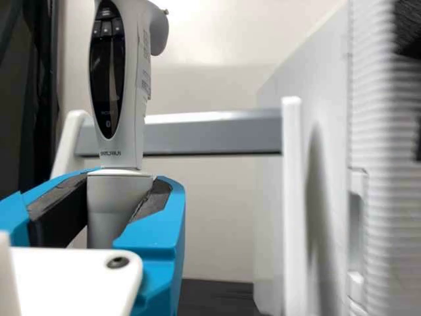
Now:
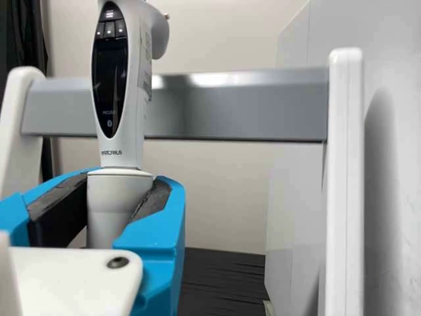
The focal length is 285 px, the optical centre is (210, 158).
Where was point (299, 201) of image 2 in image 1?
[276, 211]
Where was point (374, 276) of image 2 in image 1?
[322, 244]
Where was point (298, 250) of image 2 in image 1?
[277, 252]
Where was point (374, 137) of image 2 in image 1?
[315, 151]
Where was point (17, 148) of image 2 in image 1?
[71, 165]
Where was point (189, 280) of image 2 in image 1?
[186, 304]
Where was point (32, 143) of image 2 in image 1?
[80, 163]
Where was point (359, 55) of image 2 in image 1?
[299, 101]
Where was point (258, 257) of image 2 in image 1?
[250, 285]
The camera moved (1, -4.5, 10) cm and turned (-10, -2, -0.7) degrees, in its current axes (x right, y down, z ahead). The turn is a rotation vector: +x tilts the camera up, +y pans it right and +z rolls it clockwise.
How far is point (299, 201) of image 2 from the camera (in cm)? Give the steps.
Same point in image 1: (276, 211)
Lens distortion: small
Corrected for the turn = (276, 211) rotated by (10, 2, 0.7) degrees = (285, 162)
Disparity in y = 162 − 201 = -39 px
Pixels from centre = 162 − 158 = 4 px
Depth = (focal length × move down − pixels from centre × move ahead) / disparity = (285 × (-4.5) − 4 × 10) / (-39) = (-1282.5 − 40) / (-39) = -1322.5 / (-39) = 33.9 cm
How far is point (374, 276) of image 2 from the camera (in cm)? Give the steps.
Same point in image 1: (322, 244)
Lens distortion: small
Corrected for the turn = (322, 244) rotated by (10, 2, 0.7) degrees = (329, 194)
Disparity in y = 194 − 276 = -82 px
Pixels from centre = 194 − 158 = 36 px
Depth = (focal length × move down − pixels from centre × move ahead) / disparity = (285 × (-4.5) − 36 × 10) / (-82) = (-1282.5 − 360) / (-82) = -1642.5 / (-82) = 20.0 cm
